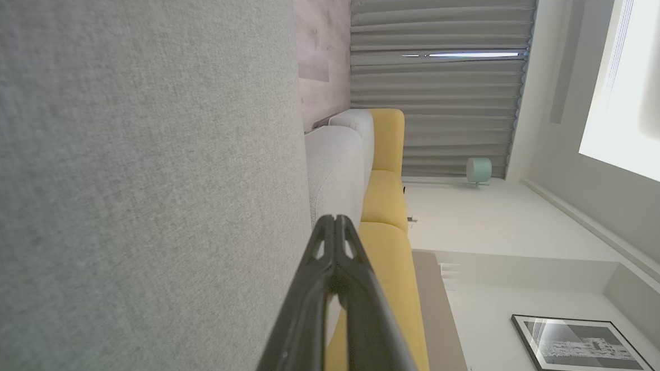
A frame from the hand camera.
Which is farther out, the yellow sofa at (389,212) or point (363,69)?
point (363,69)
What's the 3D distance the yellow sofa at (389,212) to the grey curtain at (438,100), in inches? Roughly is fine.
85 in
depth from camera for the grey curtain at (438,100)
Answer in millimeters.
3386 mm
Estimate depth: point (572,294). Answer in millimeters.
1830 mm
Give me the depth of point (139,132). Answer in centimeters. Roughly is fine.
12 cm
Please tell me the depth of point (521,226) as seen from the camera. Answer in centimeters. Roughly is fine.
227 cm
